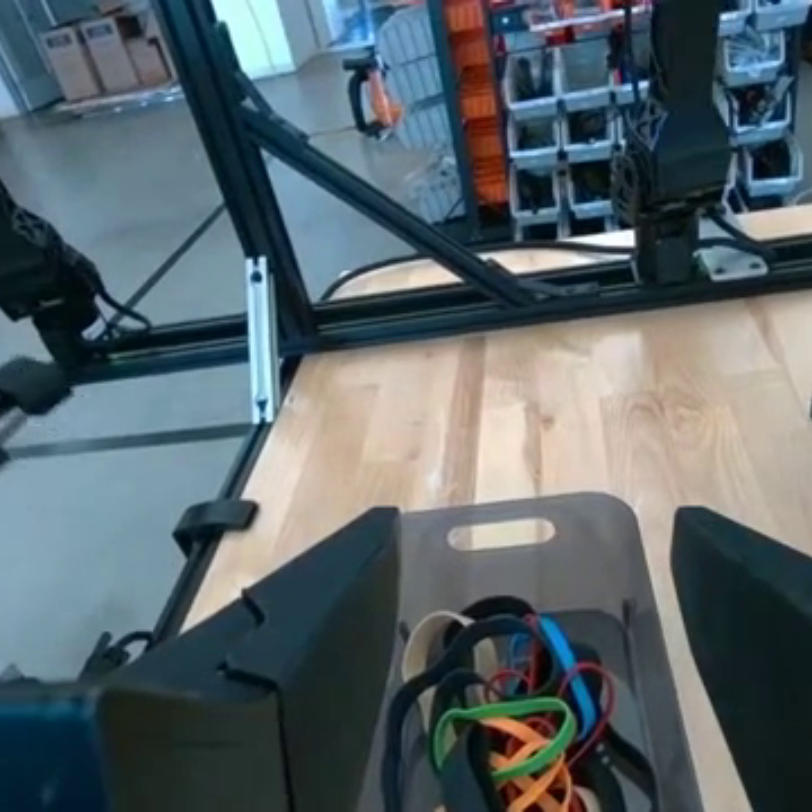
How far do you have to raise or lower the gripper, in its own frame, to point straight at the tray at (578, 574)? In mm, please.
Down: 171 mm
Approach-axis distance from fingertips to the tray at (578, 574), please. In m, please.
0.250 m
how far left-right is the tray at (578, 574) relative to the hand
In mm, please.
Right: 53 mm
